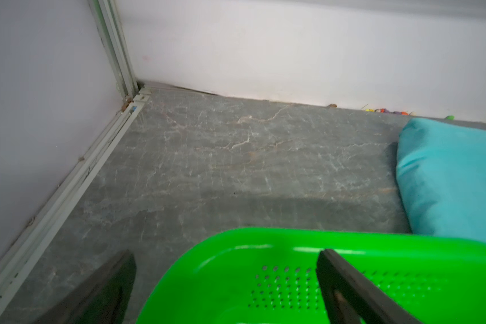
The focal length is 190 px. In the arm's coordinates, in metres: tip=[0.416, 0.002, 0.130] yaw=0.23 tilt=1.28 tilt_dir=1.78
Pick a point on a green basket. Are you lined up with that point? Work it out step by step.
Green basket: at (244, 278)
Where the gripper would land, going straight down: (217, 308)
Gap right in the image ≈ 0.018 m
Gap up in the image ≈ 0.006 m
Image right, in the arm's axes = (cos(yaw), sin(yaw)) = (cos(0.23), sin(0.23)) = (0.974, 0.228)
Image up, in the arm's axes = (-sin(yaw), cos(yaw)) = (-0.228, 0.974)
Move = gap right · image right + gap up · image up = 0.018 · (0.974, 0.228) + 0.006 · (-0.228, 0.974) = (0.016, 0.010) m
New position = tip + move = (0.416, 0.002) + (0.016, 0.010) = (0.432, 0.012) m
Length of the move = √(0.016² + 0.010²) = 0.019 m
Lined up (within 0.02 m)? 0.019 < 0.02, so yes
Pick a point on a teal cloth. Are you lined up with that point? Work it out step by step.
Teal cloth: at (445, 154)
Where the gripper would land, going straight down: (217, 308)
Gap right in the image ≈ 0.319 m
Gap up in the image ≈ 0.155 m
Image right, in the arm's axes = (cos(yaw), sin(yaw)) = (cos(0.23), sin(0.23)) = (0.974, 0.228)
Image up, in the arm's axes = (-sin(yaw), cos(yaw)) = (-0.228, 0.974)
Move = gap right · image right + gap up · image up = 0.319 · (0.974, 0.228) + 0.155 · (-0.228, 0.974) = (0.275, 0.224) m
New position = tip + move = (0.416, 0.002) + (0.275, 0.224) = (0.691, 0.226) m
Length of the move = √(0.275² + 0.224²) = 0.355 m
Lined up (within 0.02 m)? 0.355 ≥ 0.02, so no
